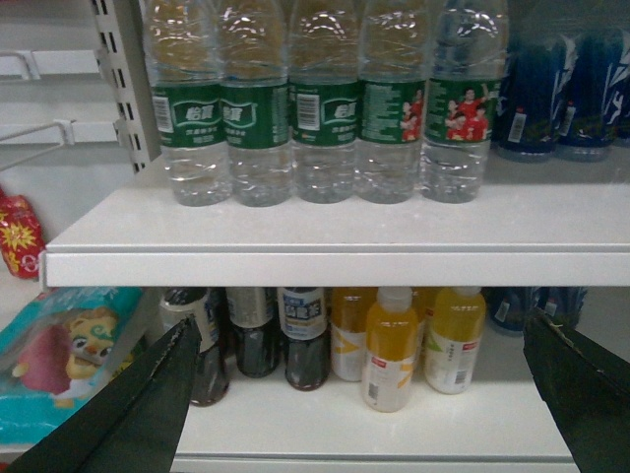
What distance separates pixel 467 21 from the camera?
0.329 m

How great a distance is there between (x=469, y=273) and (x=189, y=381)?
28.5cm

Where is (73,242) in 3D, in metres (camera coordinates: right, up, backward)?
(-0.217, 0.004, -0.342)

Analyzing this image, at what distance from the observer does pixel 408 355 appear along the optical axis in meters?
0.482

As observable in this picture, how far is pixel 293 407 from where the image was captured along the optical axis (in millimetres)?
541

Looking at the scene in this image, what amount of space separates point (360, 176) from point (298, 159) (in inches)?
2.55

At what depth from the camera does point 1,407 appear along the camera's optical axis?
0.442 metres

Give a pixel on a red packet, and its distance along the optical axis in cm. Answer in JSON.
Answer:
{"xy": [18, 237], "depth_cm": 69.7}

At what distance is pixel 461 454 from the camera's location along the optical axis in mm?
481

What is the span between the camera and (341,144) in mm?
373

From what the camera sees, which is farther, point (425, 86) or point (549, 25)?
point (549, 25)

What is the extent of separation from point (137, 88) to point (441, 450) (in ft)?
2.211

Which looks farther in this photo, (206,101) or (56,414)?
(56,414)

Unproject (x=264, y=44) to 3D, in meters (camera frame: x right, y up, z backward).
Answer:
(-0.050, 0.172, -0.335)

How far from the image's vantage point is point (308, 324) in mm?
500

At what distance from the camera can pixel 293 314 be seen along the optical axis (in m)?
0.494

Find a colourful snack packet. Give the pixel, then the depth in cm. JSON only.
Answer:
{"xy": [59, 356], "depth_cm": 49.3}

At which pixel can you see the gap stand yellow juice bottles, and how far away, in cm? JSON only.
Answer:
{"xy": [391, 345], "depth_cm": 47.1}

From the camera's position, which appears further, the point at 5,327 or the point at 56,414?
the point at 5,327

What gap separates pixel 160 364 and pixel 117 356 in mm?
538
